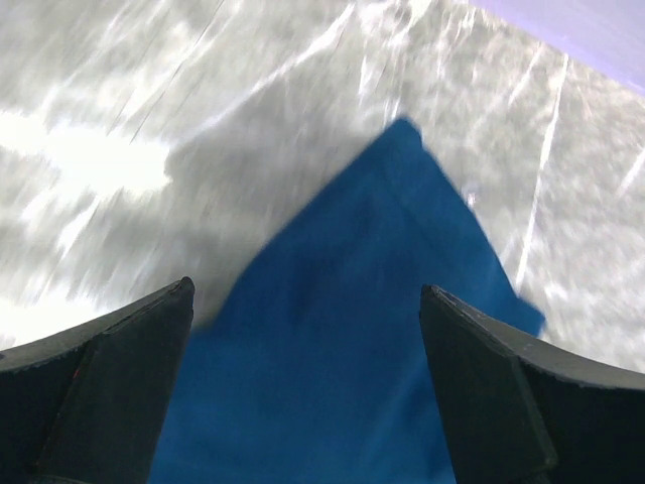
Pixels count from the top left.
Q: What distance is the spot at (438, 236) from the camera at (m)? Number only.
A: 0.210
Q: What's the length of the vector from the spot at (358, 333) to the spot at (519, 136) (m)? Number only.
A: 0.138
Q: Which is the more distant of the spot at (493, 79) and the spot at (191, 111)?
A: spot at (493, 79)
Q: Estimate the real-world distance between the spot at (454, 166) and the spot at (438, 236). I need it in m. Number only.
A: 0.037
